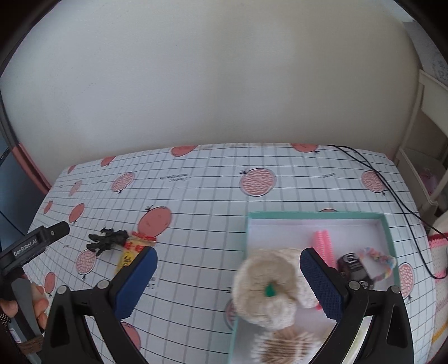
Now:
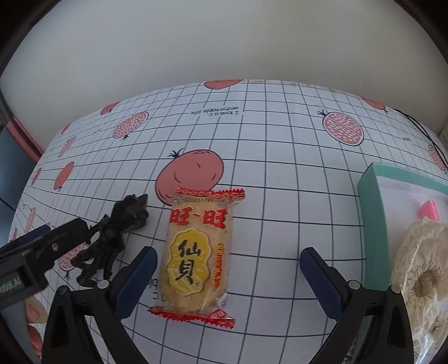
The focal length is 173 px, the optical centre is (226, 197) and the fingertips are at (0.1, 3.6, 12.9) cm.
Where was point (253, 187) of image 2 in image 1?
[184, 229]
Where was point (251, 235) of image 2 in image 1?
[178, 254]
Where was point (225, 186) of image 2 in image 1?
[170, 229]
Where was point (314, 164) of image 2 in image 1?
[221, 214]
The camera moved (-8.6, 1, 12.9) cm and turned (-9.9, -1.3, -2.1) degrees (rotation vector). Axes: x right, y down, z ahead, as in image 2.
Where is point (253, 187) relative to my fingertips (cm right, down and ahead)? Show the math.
In image 1: (184, 229)
Lens distortion: small
Corrected for the turn = (184, 229) rotated by (9.9, 1.3, 2.1) degrees = (188, 197)
Disparity in x = 188 - 253 = -65 px
Pixels from centre = 188 - 226 = -38 px
Depth = (focal length * move right - pixels from centre * move ahead) / disparity = (173 * (-8.6) - (-38) * 12.9) / (-65) = (-1487.8 - (-490.2)) / (-65) = -997.6 / (-65) = 15.3 cm
Right of the camera = (x - centre x) * depth / focal length = (253 - 226) * 15.3 / 173 = 2.4 cm
Down from the camera = (y - centre y) * depth / focal length = (187 - 197) * 15.3 / 173 = -0.9 cm
Offset = (right, down, depth) - fingertips = (2.4, -0.9, 15.3) - (0.1, 3.6, 12.9) = (2.3, -4.5, 2.4) cm
Is that point where the fingertips would close? no
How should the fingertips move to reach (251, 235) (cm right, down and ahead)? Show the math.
In image 1: (178, 254)
Lens distortion: too large to triangulate
Depth by eye: about 12.7 cm
Right of the camera = (x - centre x) * depth / focal length = (251 - 226) * 12.7 / 173 = 1.8 cm
Down from the camera = (y - centre y) * depth / focal length = (235 - 197) * 12.7 / 173 = 2.8 cm
Offset = (right, down, depth) - fingertips = (1.8, 2.8, 12.7) - (0.1, 3.6, 12.9) = (1.7, -0.8, -0.2) cm
Is that point where the fingertips would close? yes
